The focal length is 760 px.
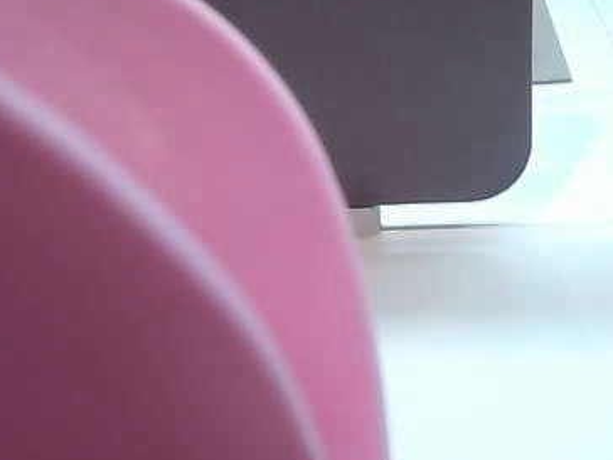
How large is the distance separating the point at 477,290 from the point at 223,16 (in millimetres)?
200

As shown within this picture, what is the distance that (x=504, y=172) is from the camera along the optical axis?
43.7 centimetres

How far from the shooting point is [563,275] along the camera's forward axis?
0.40 meters

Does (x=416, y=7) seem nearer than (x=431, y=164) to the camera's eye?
Yes

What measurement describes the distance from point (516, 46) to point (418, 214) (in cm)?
13.2

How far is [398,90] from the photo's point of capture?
0.42m

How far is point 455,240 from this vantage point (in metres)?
0.46

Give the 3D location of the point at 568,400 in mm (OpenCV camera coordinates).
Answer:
(111, 72, 320)

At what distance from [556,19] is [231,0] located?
0.58 meters

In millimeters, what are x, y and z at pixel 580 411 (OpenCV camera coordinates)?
(114, 76, 313)

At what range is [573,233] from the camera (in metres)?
0.44

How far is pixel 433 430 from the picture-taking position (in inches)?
12.44

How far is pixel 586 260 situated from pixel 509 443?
151 millimetres

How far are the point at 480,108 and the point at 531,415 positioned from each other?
0.583ft

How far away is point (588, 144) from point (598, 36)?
0.30 m

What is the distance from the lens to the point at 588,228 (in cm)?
44.7

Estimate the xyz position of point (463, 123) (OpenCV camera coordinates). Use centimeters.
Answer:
(8.8, -5.9, 42.5)

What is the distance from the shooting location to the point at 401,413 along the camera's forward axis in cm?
32.7

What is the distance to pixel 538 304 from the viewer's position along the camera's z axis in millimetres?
386
